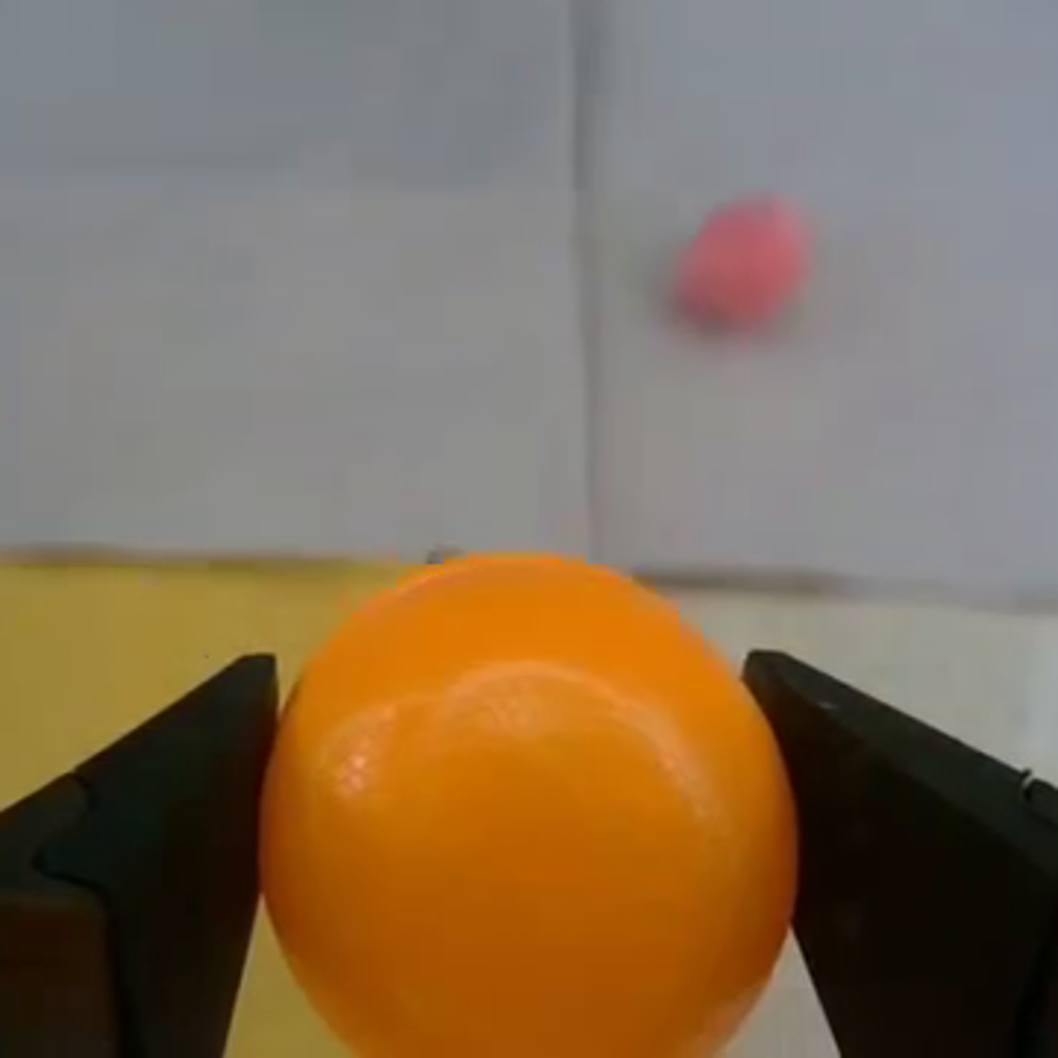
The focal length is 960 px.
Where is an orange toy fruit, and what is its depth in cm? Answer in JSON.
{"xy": [530, 809], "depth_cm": 7.5}
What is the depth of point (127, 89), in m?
0.276
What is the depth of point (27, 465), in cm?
21.6
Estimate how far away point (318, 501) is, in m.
0.213
